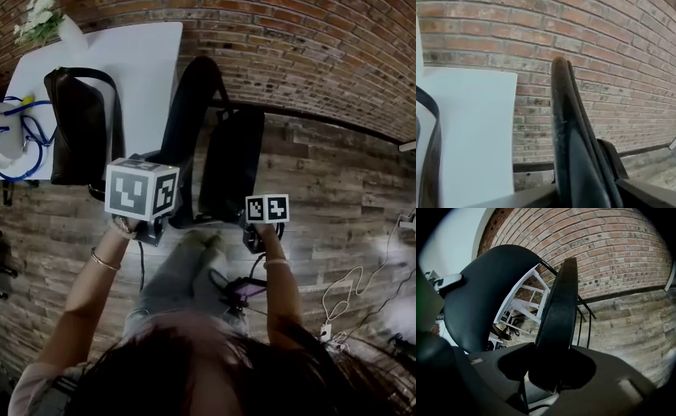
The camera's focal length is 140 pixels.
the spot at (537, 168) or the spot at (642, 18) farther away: The spot at (537, 168)
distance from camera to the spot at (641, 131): 1.008 meters
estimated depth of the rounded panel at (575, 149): 0.082 meters
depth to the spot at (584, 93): 0.710 meters
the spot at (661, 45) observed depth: 0.572 meters
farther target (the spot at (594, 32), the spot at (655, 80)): The spot at (655, 80)
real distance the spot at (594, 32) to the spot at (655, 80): 0.538 meters
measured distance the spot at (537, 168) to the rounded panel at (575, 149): 1.029 meters
